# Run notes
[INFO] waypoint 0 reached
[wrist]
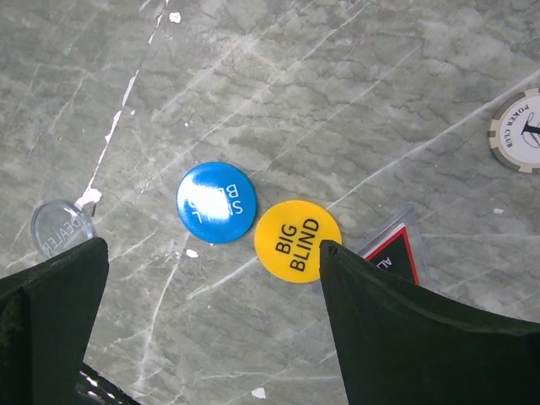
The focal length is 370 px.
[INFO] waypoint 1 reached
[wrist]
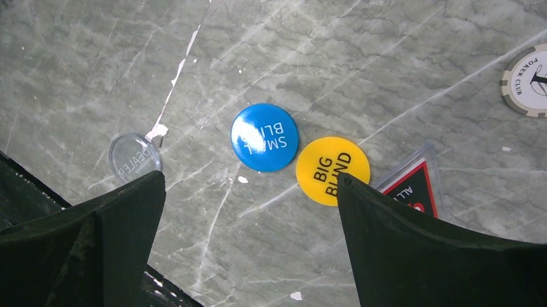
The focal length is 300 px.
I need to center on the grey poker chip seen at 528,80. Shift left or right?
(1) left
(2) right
(2)
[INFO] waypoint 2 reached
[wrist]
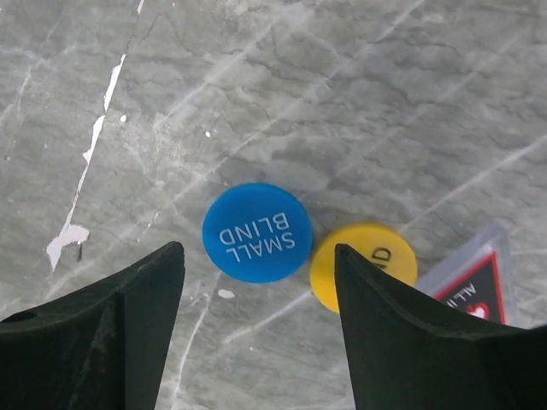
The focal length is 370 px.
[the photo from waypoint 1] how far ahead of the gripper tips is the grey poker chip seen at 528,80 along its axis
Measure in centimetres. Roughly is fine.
5cm
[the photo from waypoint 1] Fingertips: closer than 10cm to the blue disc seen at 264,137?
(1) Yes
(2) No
(1)
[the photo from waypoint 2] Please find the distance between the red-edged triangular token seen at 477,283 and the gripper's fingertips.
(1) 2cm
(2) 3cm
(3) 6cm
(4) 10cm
(4)
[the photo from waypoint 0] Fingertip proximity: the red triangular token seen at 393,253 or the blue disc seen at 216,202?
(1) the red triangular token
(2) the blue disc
(2)
